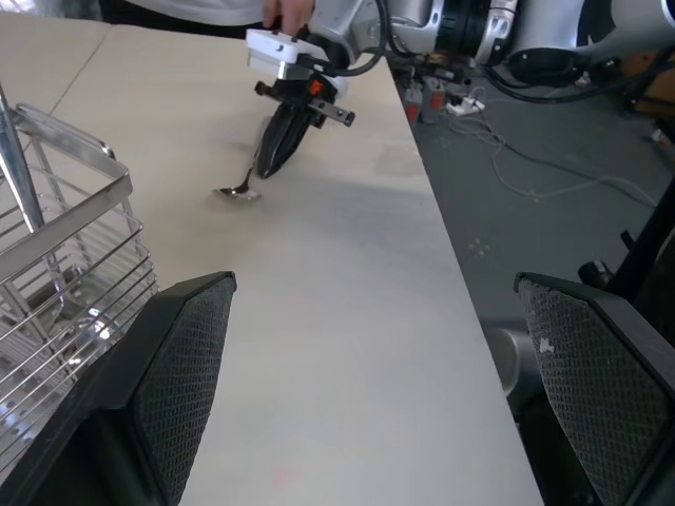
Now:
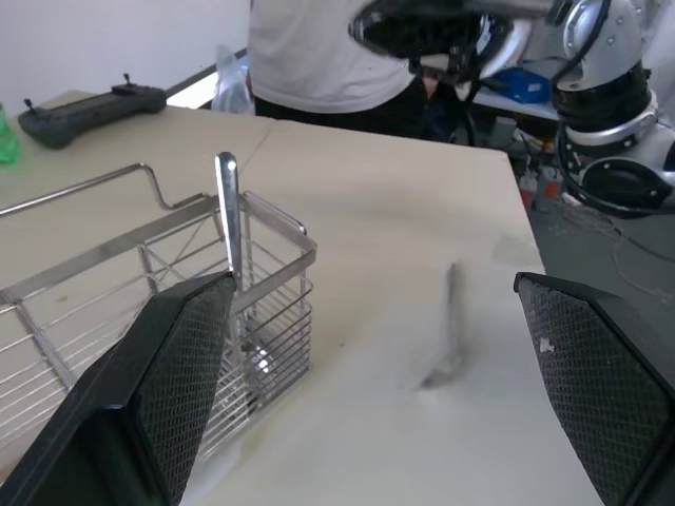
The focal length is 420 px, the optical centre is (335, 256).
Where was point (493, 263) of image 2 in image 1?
[376, 177]
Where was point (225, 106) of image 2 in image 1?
[50, 10]
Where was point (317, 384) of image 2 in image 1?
hidden
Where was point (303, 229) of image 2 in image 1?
[107, 150]
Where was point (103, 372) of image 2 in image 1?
on the gripper
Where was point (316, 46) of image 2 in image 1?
out of view
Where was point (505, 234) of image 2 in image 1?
[388, 145]
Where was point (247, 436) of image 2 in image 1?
hidden
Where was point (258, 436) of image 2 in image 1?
hidden
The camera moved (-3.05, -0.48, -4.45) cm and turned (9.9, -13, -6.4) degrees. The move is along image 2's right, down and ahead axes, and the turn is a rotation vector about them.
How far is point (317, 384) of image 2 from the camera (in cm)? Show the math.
Same point in image 1: hidden, so can't triangulate
Depth: about 31.9 cm
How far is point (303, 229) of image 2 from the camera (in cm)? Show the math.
Same point in image 1: (107, 150)
Lens distortion: small
With the camera's turn undone = (107, 150) rotated by (-9.9, 13, 6.4) degrees = (231, 214)
Parallax in x = 231 - 303 = -72 px
Pixels from centre = 231 - 335 = -104 px
Depth = (focal length * move right - pixels from centre * move ahead) / parallax = (420 * (-3.05) - (-104) * (-4.45)) / (-72) = (-1281 - 462.8) / (-72) = -1743.8 / (-72) = 24.2 cm
